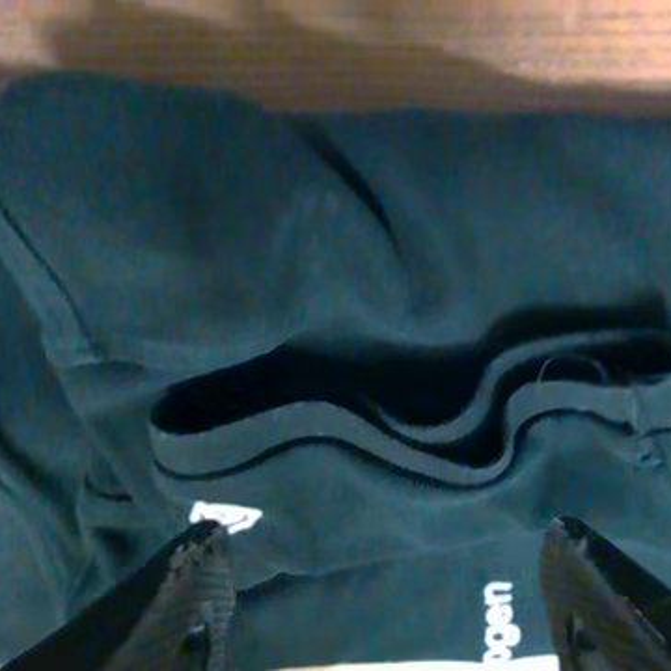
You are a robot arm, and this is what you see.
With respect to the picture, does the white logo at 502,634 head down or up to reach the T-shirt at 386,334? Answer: up
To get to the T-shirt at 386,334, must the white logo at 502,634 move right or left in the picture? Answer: left
